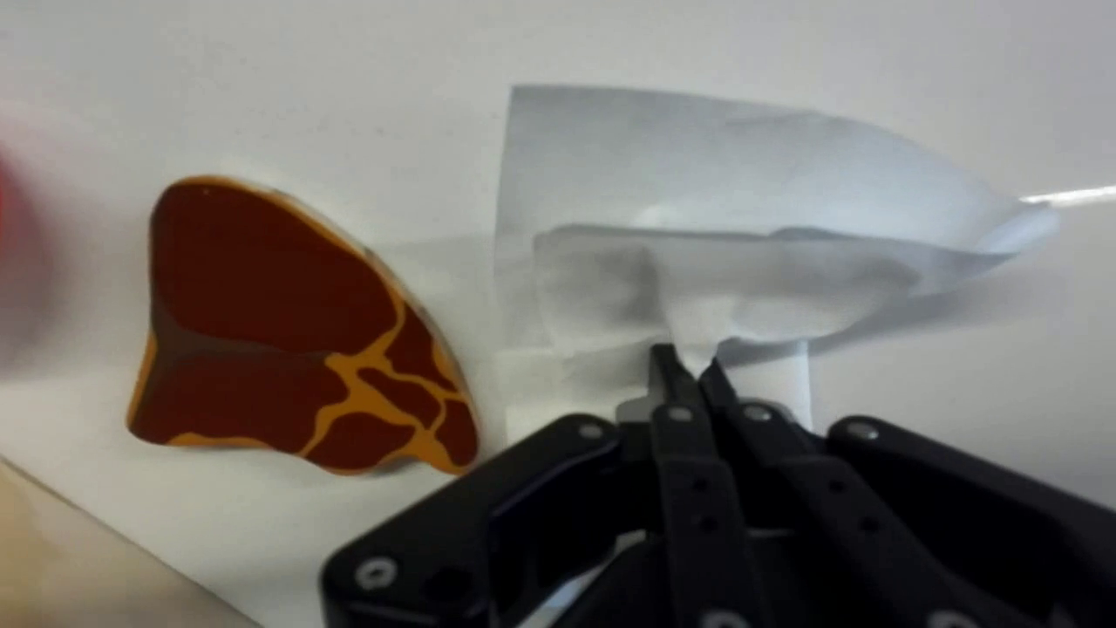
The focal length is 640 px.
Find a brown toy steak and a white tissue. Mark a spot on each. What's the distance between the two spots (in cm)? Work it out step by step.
Brown toy steak: at (300, 365), depth: about 15.2 cm
White tissue: at (715, 221), depth: about 15.9 cm
Offset in the image plane: about 10.6 cm
Depth offset = 15.9 - 15.2 = 0.7 cm
Total distance = sqrt(offset in the image plane^2 + depth offset^2) = sqrt(10.6^2 + 0.7^2) = 10.6 cm
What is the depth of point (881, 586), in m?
0.07
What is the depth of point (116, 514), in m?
0.17
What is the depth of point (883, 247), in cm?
16.1
